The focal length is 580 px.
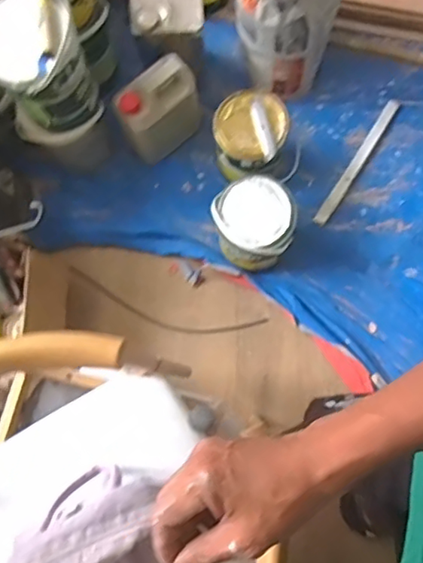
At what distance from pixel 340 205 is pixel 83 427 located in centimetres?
91.3

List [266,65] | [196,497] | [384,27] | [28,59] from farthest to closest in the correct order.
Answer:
[384,27]
[266,65]
[28,59]
[196,497]

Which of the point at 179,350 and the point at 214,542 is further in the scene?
the point at 179,350

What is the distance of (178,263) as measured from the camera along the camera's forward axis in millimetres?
1403

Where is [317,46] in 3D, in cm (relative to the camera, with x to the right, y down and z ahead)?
(25.1, -55.0, 137.6)

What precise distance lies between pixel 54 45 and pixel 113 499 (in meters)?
0.774

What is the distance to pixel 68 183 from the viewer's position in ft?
4.804

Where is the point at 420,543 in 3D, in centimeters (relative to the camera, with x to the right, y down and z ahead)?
(20.5, 25.7, 54.7)

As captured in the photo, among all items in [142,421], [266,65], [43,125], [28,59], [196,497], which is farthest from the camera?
[266,65]

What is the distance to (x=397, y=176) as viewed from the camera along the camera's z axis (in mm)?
1489

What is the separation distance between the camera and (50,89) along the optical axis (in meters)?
1.124

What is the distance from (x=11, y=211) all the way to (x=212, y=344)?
21.63 inches

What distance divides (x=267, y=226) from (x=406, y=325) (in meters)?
0.482

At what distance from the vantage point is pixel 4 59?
1.054 meters

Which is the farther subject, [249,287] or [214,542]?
[249,287]

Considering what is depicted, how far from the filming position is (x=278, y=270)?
141.6cm

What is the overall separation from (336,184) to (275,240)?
0.394 metres

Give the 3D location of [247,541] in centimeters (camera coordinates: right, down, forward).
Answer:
(2.4, 17.0, 37.1)

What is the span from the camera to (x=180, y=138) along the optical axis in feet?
4.816

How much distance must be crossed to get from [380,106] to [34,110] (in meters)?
0.855

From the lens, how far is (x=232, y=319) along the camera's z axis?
139.0 centimetres

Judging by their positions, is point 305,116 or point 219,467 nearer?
point 219,467

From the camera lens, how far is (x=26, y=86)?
3.489 feet
